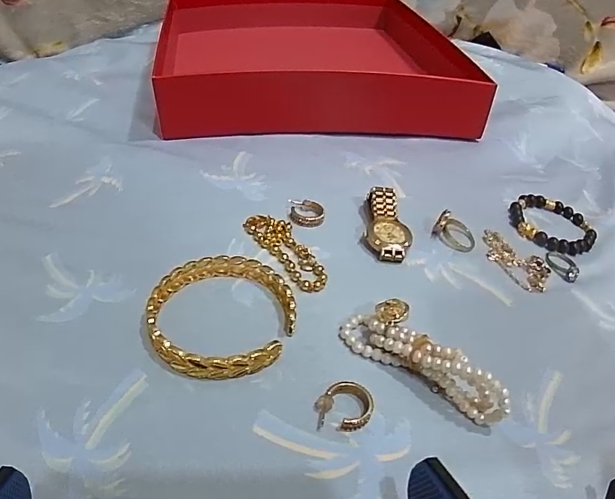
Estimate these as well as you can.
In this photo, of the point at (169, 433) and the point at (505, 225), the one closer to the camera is the point at (169, 433).
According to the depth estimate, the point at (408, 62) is 44.0 cm from the camera.
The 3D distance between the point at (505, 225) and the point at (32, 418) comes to 26.2 cm.
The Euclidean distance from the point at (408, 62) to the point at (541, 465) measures 40.1 cm.
